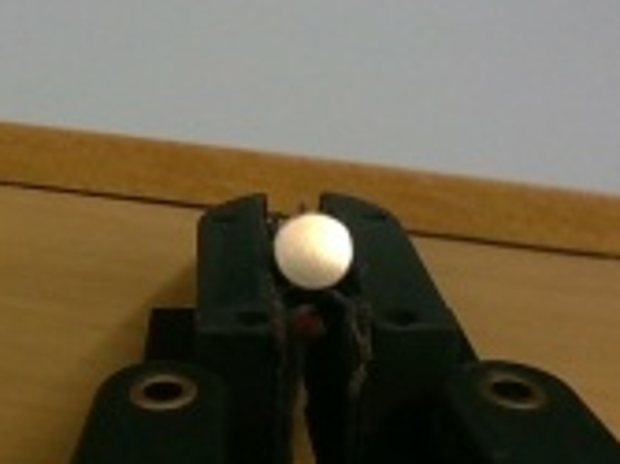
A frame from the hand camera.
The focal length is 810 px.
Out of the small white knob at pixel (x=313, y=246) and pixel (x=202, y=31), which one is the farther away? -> pixel (x=202, y=31)
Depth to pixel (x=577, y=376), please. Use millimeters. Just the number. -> 103
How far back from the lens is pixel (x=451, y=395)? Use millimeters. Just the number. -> 70
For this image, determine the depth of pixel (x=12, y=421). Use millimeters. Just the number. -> 96
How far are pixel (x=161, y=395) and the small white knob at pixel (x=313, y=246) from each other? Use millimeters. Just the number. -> 22
